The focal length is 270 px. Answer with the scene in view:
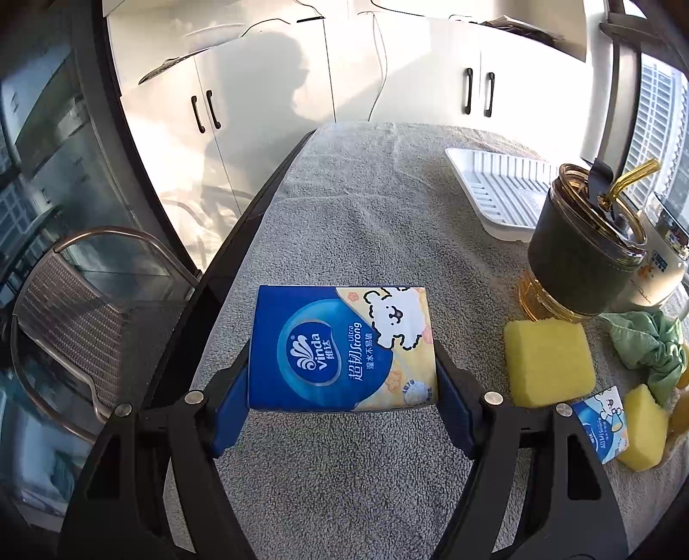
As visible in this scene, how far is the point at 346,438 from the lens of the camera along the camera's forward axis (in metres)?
0.137

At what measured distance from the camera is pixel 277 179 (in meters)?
0.377

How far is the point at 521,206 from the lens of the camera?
0.276 meters

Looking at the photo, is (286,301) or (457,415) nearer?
(457,415)

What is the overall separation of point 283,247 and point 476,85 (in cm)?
63.9

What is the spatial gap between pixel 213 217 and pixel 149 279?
590 millimetres

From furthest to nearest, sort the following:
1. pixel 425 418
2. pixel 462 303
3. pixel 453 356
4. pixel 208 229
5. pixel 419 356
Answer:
pixel 208 229 > pixel 462 303 > pixel 453 356 > pixel 425 418 > pixel 419 356

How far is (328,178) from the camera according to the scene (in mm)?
352

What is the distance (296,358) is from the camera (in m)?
0.093

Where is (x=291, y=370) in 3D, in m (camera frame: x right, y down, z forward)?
(-0.018, 0.034, 0.091)

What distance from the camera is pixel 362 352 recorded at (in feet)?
0.312

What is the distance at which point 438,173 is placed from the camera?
341 millimetres

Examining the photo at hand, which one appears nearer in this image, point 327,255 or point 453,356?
point 453,356

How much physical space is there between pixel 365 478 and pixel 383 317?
10.0 centimetres

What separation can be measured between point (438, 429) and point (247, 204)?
2.964ft

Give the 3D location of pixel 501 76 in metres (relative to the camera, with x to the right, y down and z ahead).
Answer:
(0.405, -0.506, 0.437)

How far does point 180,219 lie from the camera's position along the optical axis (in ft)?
3.151
